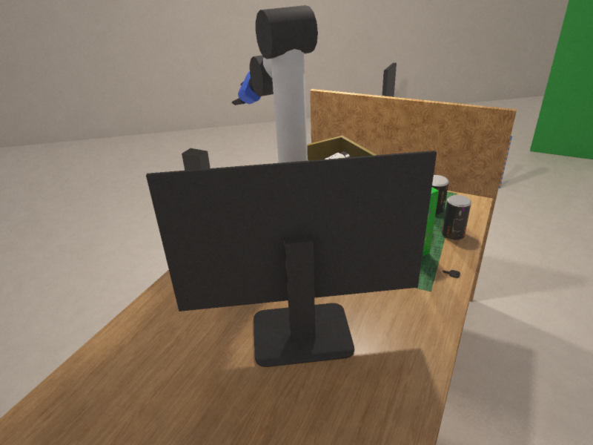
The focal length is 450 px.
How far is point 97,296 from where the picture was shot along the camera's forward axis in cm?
219.8

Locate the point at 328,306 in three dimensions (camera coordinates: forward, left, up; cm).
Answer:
(109.2, -7.7, -20.6)

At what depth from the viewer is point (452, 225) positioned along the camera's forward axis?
4.249 feet

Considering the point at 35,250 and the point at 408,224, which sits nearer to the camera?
the point at 408,224

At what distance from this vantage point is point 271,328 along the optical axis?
1.039m

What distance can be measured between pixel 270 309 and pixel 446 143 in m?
1.061

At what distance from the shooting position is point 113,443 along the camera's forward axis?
82.4 centimetres

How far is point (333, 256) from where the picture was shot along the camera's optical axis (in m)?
0.918

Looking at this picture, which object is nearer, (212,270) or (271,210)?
(271,210)

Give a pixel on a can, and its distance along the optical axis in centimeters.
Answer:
[456, 217], 127.8 centimeters

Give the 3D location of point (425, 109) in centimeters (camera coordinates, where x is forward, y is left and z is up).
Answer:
(171.7, -49.5, 43.5)

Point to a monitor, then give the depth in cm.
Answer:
(294, 242), 85.9 cm

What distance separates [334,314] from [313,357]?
141mm

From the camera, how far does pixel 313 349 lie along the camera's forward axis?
3.215 ft

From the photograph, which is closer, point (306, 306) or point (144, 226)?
point (306, 306)

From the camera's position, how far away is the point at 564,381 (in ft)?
5.524

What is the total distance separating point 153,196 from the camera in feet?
2.632

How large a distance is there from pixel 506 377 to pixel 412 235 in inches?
44.56

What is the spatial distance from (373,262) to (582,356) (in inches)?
53.93
